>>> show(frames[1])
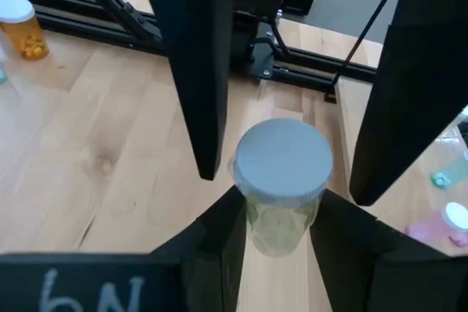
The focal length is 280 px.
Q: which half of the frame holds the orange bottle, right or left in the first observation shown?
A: left
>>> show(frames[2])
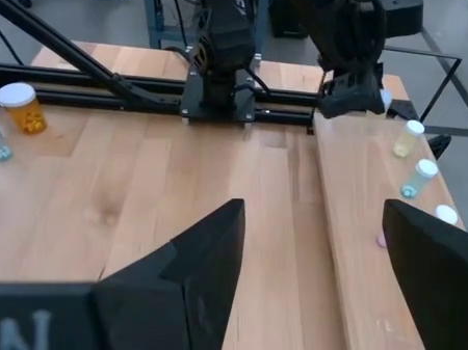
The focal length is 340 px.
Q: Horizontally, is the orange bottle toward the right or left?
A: left
